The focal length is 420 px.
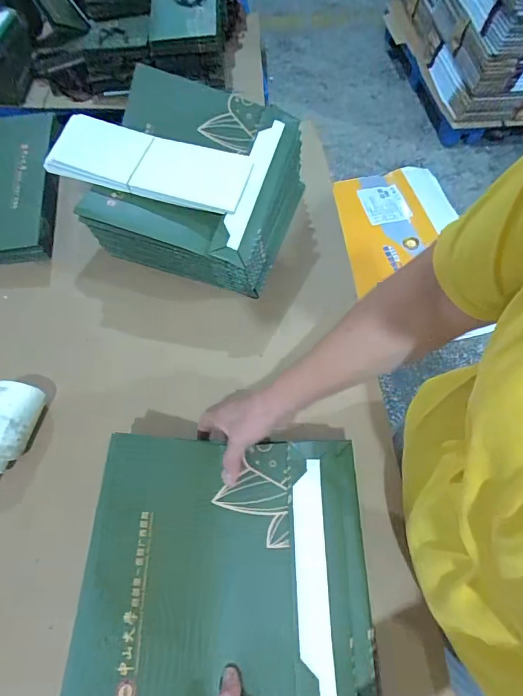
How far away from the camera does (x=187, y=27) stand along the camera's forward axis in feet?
5.394

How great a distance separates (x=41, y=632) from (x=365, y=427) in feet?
1.560

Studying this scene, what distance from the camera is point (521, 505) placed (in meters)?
0.210

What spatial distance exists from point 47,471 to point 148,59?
1.598 m

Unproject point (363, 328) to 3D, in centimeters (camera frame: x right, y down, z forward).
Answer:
(9.8, -1.8, 39.8)

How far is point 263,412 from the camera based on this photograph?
45.7 cm

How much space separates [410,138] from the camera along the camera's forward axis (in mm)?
1905

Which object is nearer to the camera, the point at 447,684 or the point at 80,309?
the point at 447,684

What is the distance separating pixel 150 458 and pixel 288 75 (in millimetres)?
2106

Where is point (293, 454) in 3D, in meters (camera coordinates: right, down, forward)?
(0.038, 0.125, 0.484)

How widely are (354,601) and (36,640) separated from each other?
1.236ft

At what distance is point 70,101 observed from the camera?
162.8 centimetres

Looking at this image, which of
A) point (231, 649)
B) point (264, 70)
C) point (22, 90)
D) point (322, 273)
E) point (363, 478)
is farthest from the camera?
point (264, 70)

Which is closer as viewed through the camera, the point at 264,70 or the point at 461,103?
the point at 461,103

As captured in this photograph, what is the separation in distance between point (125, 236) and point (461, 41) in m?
1.817

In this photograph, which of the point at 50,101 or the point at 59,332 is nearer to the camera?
the point at 59,332

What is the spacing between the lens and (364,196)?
1.681m

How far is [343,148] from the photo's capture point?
1859mm

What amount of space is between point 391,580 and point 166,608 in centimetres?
26.3

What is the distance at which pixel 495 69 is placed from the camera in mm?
1521

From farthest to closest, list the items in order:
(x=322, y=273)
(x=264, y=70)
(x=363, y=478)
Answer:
(x=264, y=70) → (x=322, y=273) → (x=363, y=478)

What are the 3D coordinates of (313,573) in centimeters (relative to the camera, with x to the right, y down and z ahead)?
(5.5, 23.6, 42.7)

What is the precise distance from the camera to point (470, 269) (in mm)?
299
